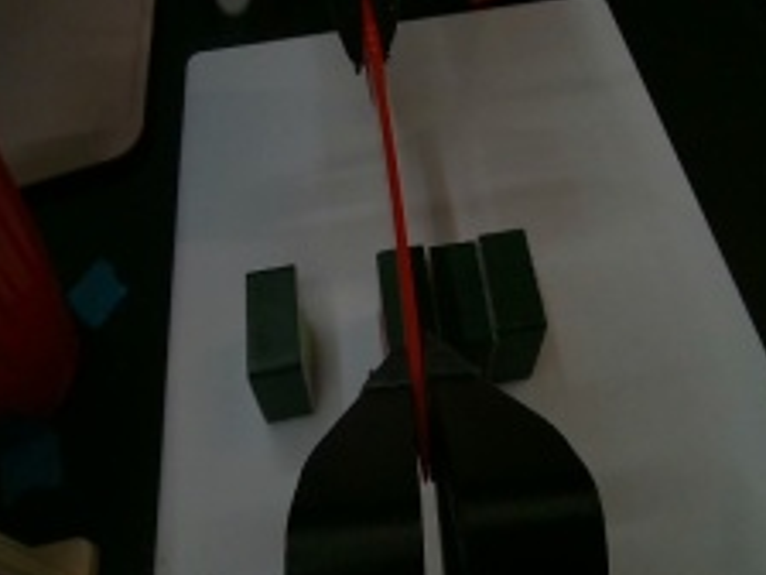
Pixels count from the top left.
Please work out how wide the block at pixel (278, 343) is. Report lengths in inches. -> Around 0.9 in.
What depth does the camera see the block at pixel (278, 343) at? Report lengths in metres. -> Around 0.204 m.
